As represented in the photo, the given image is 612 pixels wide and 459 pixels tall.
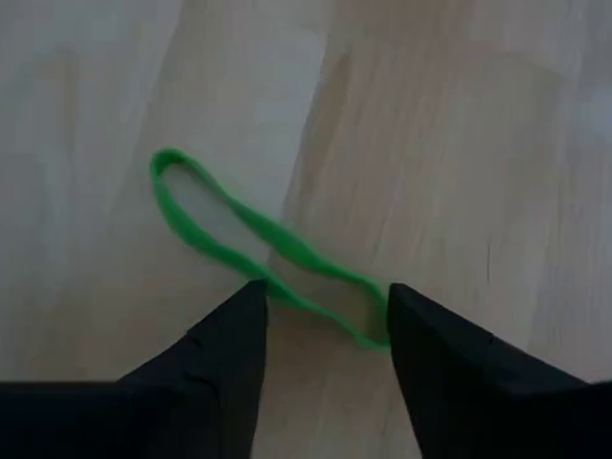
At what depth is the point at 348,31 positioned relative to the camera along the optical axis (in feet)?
0.422

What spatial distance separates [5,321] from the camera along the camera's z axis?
101 millimetres

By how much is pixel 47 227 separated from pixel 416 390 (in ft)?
0.321

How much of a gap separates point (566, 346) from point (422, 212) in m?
0.065

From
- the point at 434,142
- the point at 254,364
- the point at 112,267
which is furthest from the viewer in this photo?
the point at 434,142

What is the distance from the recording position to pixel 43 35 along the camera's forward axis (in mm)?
108

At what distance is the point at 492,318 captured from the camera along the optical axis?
0.132 metres

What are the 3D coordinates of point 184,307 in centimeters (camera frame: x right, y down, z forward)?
(-3.3, 2.1, 11.1)

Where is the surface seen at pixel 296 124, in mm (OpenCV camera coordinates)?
(-3, -31, 122)

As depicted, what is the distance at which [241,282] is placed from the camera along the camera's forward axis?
115 millimetres

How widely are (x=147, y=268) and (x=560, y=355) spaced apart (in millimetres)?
131

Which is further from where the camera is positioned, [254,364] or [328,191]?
[328,191]

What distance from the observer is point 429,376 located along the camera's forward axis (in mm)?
80

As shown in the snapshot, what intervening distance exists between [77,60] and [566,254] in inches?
6.33

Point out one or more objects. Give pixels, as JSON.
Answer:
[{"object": "green rubber band", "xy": [253, 249]}]

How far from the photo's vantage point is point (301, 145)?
0.401 ft

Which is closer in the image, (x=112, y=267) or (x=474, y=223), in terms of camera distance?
(x=112, y=267)

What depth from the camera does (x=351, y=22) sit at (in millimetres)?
129
